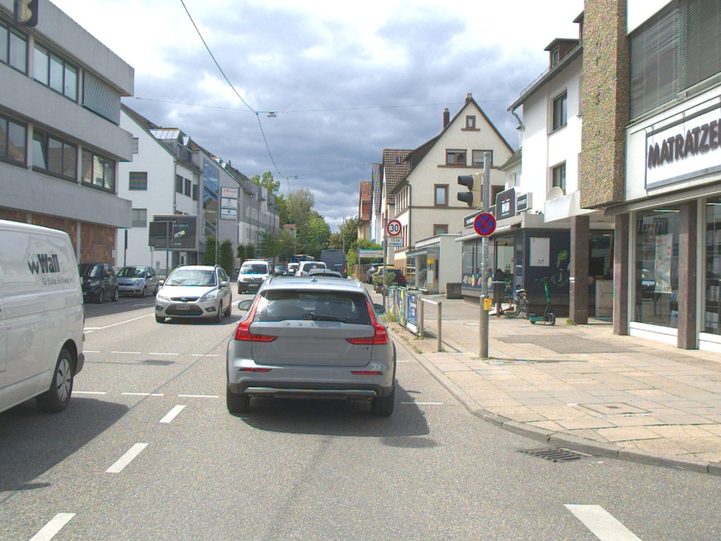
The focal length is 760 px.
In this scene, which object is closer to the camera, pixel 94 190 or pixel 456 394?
pixel 456 394

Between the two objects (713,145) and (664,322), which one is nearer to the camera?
(713,145)

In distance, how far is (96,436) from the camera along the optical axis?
7.07 meters

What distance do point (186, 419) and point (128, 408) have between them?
0.92 meters

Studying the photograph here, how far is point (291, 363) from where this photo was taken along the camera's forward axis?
7482 mm

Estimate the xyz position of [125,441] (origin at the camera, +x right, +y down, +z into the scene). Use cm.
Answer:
(-214, 148, 686)

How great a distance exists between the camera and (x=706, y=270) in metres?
14.7

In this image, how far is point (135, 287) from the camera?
1401 inches

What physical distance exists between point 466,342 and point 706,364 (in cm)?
516

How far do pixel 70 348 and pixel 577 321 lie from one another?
15.8m

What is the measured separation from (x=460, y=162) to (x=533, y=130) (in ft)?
76.5

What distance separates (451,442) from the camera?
24.1 feet

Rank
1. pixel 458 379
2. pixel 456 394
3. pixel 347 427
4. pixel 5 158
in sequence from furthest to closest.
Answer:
pixel 5 158, pixel 458 379, pixel 456 394, pixel 347 427

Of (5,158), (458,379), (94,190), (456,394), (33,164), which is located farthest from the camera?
(94,190)

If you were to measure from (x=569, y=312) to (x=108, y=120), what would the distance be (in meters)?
27.4

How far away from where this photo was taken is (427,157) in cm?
5692

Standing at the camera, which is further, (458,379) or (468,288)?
(468,288)

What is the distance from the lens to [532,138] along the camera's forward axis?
34253 mm

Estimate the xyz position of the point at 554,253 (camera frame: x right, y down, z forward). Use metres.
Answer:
(6.21, -0.52, 24.59)

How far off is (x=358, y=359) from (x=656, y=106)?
1100cm

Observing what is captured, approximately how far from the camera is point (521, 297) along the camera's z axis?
23.9 metres

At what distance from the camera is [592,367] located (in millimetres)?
12047

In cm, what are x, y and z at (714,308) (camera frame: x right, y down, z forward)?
(722, 75, 1579)
